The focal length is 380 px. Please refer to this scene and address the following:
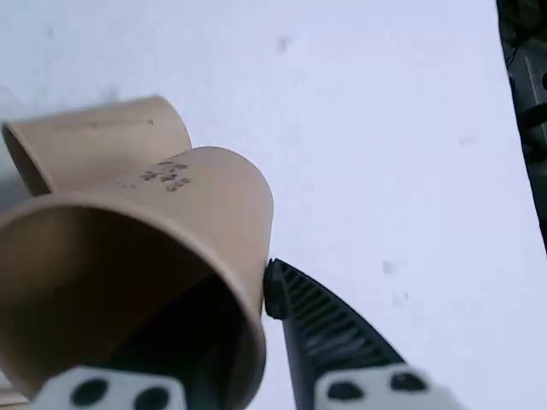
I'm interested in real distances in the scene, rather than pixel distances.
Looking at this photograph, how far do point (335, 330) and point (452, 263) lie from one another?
11.76 inches

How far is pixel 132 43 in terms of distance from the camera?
0.953ft

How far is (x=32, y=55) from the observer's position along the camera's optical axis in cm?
26.0

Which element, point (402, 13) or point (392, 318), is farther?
point (402, 13)

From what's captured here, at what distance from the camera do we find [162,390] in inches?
2.99

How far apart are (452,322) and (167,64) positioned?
321mm

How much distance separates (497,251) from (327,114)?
8.53 inches

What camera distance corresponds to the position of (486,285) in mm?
366

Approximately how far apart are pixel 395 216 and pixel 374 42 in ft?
0.591

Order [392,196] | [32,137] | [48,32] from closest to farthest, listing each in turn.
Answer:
[32,137]
[48,32]
[392,196]

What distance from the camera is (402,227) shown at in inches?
13.62

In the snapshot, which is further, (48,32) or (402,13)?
(402,13)

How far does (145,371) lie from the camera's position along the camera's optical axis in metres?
0.082

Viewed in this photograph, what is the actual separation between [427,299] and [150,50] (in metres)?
0.305

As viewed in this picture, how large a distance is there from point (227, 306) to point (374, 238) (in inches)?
9.52

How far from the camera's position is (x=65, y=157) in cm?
19.5

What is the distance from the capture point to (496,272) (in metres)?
0.375

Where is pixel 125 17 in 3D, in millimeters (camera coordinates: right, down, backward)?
(-119, -143, -293)

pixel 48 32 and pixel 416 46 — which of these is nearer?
pixel 48 32

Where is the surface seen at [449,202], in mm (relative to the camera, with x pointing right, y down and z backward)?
(163, -3, -375)

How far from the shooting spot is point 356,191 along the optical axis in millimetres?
337

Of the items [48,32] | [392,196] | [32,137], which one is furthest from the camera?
[392,196]

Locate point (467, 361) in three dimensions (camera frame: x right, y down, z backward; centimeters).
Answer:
(16.1, 13.6, -33.6)
